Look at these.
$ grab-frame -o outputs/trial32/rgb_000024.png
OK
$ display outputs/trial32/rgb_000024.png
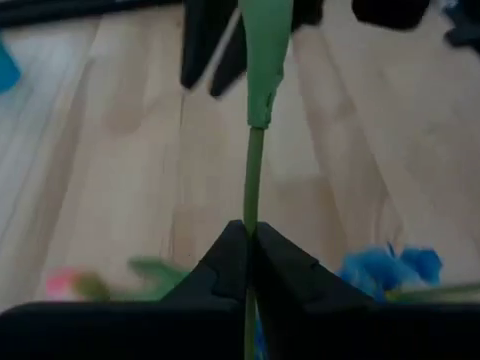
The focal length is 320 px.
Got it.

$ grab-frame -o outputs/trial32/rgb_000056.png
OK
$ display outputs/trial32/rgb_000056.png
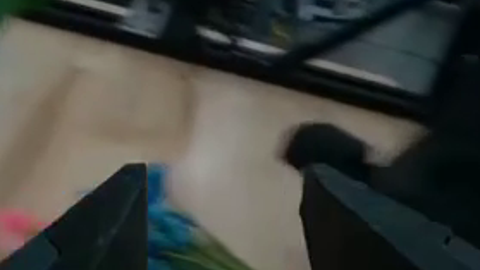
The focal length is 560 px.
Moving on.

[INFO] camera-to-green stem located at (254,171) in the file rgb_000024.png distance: 4.1 in
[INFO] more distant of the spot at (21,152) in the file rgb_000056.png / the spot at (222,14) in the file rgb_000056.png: the spot at (222,14) in the file rgb_000056.png
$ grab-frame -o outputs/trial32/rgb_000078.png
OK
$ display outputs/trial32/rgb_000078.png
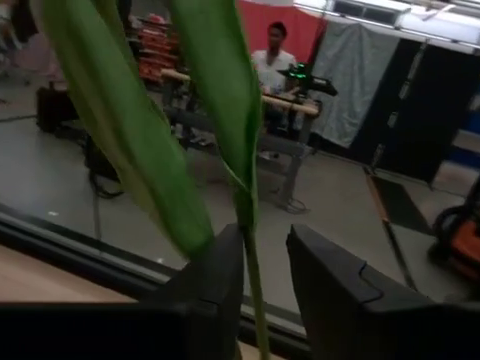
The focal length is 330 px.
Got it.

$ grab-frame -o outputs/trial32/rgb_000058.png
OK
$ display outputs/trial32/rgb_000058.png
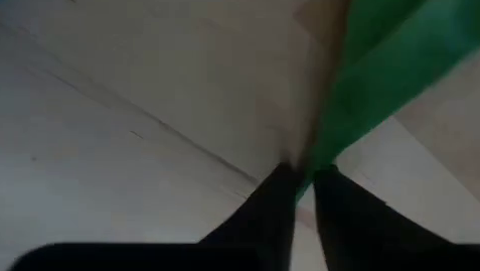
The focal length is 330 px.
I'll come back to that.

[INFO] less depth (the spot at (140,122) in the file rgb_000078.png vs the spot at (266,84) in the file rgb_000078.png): the spot at (140,122) in the file rgb_000078.png
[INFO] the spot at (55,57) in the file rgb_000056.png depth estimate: 24.6 in
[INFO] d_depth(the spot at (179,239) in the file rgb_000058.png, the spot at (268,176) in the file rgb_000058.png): 1.2 in
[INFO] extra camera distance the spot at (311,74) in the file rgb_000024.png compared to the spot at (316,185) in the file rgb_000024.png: 3.4 in
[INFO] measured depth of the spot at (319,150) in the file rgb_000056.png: 13.2 in
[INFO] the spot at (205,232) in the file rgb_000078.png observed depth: 3.9 in
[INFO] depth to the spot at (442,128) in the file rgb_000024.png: 12.2 in
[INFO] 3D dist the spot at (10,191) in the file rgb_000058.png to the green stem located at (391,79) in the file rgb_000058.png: 4.6 in
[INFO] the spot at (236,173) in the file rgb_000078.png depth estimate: 3.9 in
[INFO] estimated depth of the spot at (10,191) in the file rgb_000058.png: 4.2 in
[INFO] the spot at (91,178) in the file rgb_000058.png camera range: 4.1 in
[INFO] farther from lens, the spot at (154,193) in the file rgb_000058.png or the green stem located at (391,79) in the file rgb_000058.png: the spot at (154,193) in the file rgb_000058.png
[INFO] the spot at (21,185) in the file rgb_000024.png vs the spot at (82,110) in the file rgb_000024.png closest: the spot at (21,185) in the file rgb_000024.png
